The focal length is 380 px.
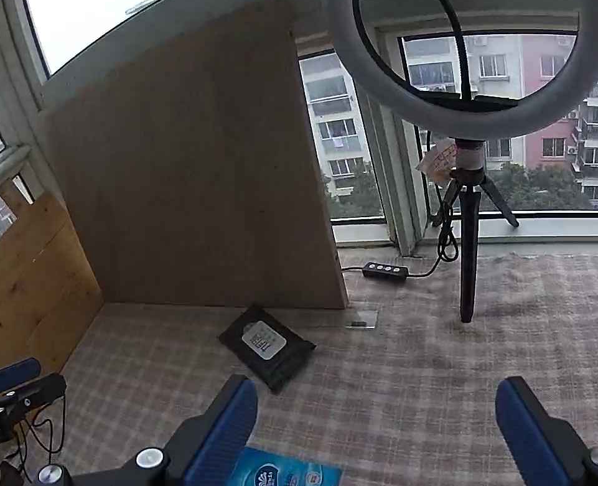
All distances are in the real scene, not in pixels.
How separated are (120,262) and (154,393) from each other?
27.4 centimetres

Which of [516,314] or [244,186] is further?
[244,186]

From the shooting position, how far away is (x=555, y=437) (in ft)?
0.223

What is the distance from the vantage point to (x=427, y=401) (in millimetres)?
365

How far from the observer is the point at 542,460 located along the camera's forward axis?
66 millimetres

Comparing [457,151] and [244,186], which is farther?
[244,186]

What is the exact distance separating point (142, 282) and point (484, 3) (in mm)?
676

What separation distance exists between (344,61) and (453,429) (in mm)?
380

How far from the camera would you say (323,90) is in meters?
0.509

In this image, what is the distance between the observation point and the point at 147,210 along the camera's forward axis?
582 mm

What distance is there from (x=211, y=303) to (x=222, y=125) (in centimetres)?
29.4

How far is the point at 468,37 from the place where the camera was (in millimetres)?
393

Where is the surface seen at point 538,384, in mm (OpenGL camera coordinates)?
(249, -149, -327)

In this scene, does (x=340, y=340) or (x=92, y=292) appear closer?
(x=340, y=340)

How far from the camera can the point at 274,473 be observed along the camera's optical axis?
354 mm

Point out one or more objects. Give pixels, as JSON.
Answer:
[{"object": "ring light", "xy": [467, 7]}]

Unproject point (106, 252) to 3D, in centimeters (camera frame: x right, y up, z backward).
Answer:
(-37.7, -1.0, -67.9)

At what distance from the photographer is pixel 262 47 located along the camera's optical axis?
399 millimetres
